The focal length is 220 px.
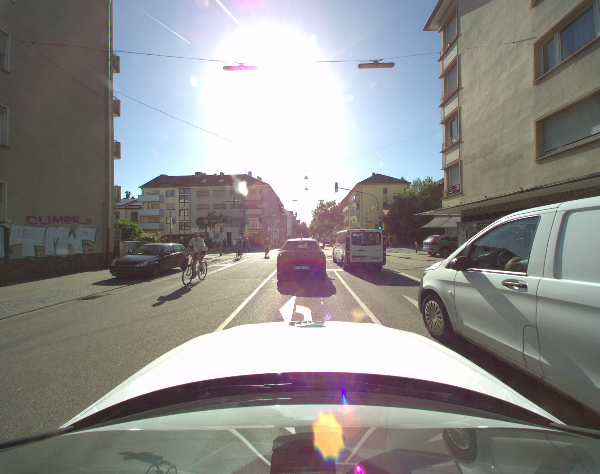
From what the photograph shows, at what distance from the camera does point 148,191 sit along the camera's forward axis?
144 ft

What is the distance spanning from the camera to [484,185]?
10.3 m

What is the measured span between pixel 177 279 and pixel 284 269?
4.70 m

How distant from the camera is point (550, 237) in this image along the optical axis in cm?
193

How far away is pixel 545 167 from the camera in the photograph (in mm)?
7675

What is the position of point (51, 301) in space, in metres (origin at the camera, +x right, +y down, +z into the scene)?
(-6.79, 1.74, 6.02)

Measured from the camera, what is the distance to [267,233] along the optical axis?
44.3 m

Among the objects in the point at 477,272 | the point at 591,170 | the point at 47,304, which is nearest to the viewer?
the point at 477,272

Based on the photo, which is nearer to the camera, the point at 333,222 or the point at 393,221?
the point at 393,221

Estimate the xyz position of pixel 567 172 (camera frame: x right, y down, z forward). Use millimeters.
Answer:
(8279, -1951, 7063)

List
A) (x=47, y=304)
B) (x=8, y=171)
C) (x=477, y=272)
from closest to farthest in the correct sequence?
(x=477, y=272) < (x=47, y=304) < (x=8, y=171)

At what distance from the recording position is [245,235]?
4055cm

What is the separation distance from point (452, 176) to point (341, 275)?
954 centimetres

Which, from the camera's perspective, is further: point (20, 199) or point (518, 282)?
point (20, 199)

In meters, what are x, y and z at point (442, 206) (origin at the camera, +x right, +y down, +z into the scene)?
(8.23, -1.74, 13.34)

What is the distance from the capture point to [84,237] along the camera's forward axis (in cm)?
1105

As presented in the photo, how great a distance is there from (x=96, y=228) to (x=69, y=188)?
222cm

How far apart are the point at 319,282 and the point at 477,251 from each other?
17.3ft

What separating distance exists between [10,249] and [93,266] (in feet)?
11.3

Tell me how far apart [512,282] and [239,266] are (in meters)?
11.9

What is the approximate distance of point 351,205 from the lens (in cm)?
5353

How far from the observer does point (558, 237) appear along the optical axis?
1895mm

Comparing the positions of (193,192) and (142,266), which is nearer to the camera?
(142,266)
